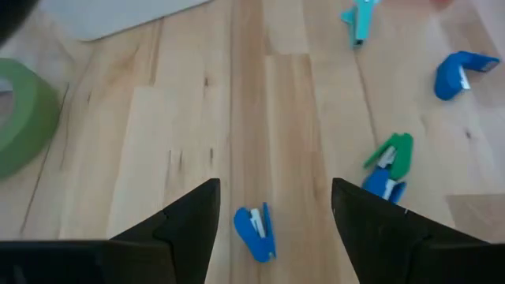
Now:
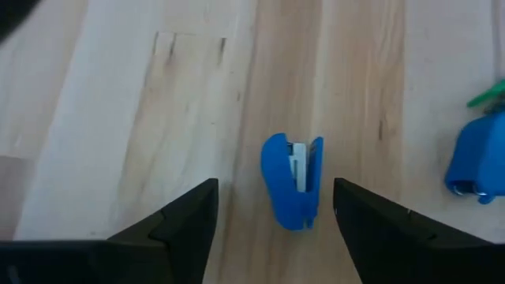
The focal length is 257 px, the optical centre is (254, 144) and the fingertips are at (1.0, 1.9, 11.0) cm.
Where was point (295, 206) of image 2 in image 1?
[261, 246]
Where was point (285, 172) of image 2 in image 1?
[250, 228]
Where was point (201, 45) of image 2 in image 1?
[198, 154]
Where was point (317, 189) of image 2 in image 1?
[271, 234]
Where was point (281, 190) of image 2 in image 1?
[251, 238]
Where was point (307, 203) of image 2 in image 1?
[268, 244]
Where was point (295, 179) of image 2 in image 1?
[257, 231]
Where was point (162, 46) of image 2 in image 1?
[175, 159]
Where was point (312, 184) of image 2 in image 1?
[267, 232]
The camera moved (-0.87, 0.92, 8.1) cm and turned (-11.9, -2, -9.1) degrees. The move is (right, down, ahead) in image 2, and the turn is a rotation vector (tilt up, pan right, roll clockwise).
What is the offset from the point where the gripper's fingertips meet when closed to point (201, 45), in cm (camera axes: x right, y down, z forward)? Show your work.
Match in image 1: (198, 154)
Lens distortion: small
Without the rotation = (198, 154) rotated by (11.9, 2, 9.1) degrees = (210, 92)
Parallax in y = 92 - 45 = 47 px
Pixels from centre = 92 - 144 = -52 px
Depth = (focal length · move down - pixels from centre · move ahead) / parallax = (257 · 0.92 - (-52) · 8.1) / 47 = (236.44 - (-421.2)) / 47 = 657.64 / 47 = 14.0 cm
Right of the camera = (x - centre x) · depth / focal length = (201 - 254) · 14.0 / 257 = -2.9 cm
Down from the camera = (y - centre y) · depth / focal length = (45 - 144) · 14.0 / 257 = -5.4 cm
From the fingertips = (right, down, depth) - fingertips = (-2.9, -5.4, 14.0) - (1.0, 1.9, 11.0) = (-3.9, -7.3, 3.0) cm
Would the fingertips close on that exact spot? no
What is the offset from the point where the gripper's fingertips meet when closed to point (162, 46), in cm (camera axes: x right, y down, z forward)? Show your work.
Match in image 1: (175, 159)
Lens distortion: small
Without the rotation = (175, 159) rotated by (11.9, 2, 9.1) degrees = (187, 94)
Parallax in y = 94 - 46 = 48 px
Pixels from centre = 94 - 144 = -50 px
Depth = (focal length · move down - pixels from centre · move ahead) / parallax = (257 · 0.92 - (-50) · 8.1) / 48 = (236.44 - (-405)) / 48 = 641.44 / 48 = 13.4 cm
Right of the camera = (x - centre x) · depth / focal length = (162 - 254) · 13.4 / 257 = -4.8 cm
Down from the camera = (y - centre y) · depth / focal length = (46 - 144) · 13.4 / 257 = -5.1 cm
From the fingertips = (right, down, depth) - fingertips = (-4.8, -5.1, 13.4) - (1.0, 1.9, 11.0) = (-5.8, -7.0, 2.4) cm
Would the fingertips close on that exact spot? no
